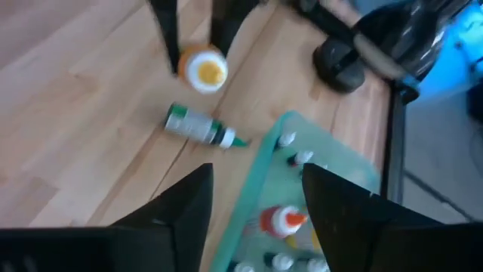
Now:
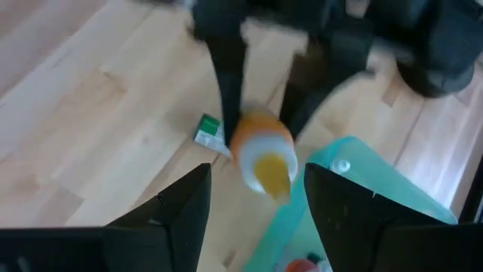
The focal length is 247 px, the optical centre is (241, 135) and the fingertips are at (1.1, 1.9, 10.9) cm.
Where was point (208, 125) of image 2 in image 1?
[178, 108]
